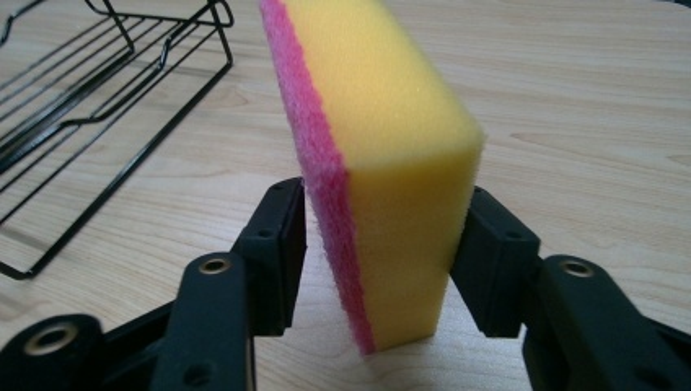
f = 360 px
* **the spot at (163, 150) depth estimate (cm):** 22.8
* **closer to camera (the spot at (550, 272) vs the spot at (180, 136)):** spot at (550, 272)
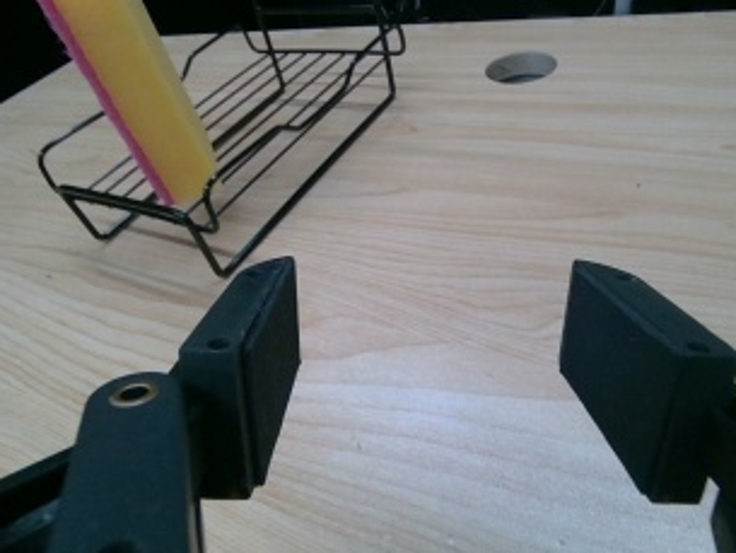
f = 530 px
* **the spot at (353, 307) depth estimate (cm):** 24.3
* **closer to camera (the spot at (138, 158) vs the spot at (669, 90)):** spot at (138, 158)
